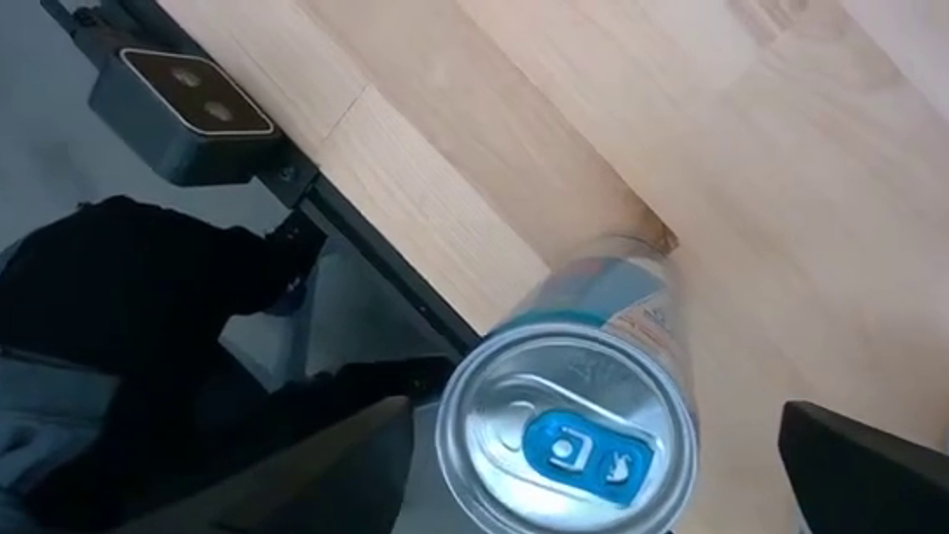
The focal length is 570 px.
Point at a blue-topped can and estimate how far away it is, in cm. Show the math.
Pixel: (567, 421)
Edge pixels: (439, 429), (688, 386)
Size in pixels = sqrt((688 - 439)**2 + (429 - 386)**2) = 253 px
Actual size ~ 5.2 cm
Distance from the camera = focal length * actual size / size in pixels = 570 * 5.2 / 253 = 11.7 cm
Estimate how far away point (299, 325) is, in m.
1.062
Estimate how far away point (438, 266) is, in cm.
24.8
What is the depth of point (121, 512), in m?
0.595
